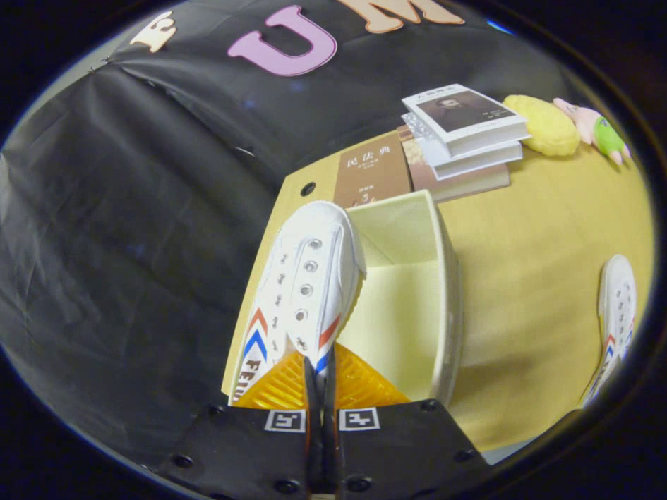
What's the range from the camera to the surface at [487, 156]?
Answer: 27.7 cm
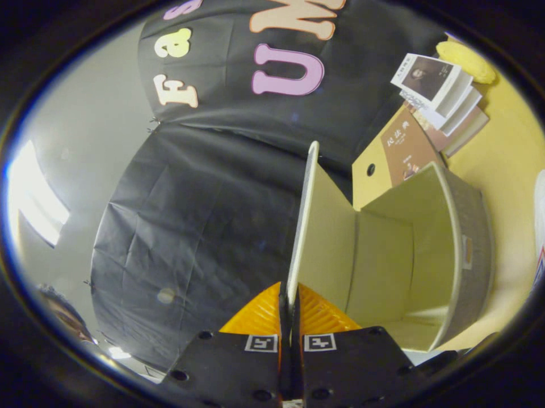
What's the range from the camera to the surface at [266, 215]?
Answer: 89.8 cm
